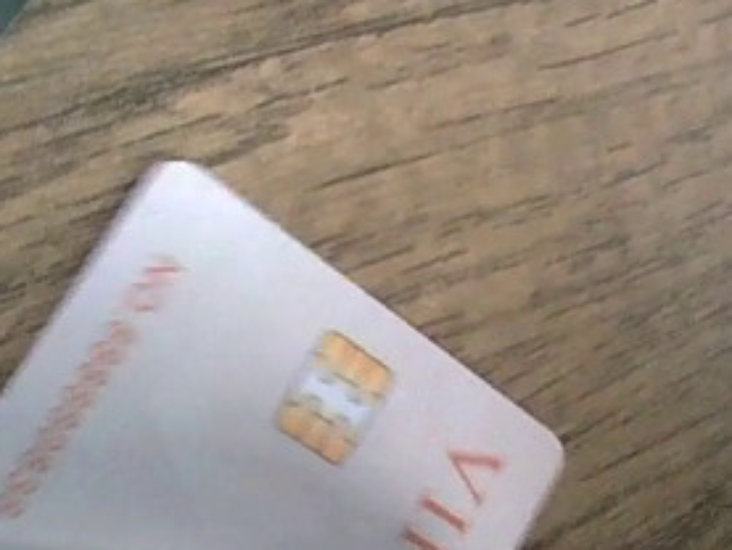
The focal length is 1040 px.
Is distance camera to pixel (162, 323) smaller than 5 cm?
no
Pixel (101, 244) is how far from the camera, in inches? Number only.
3.7
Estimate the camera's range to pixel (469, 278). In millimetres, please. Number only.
111
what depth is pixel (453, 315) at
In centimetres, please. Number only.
11.0
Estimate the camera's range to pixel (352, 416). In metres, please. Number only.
0.104
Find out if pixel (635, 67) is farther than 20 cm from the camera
no
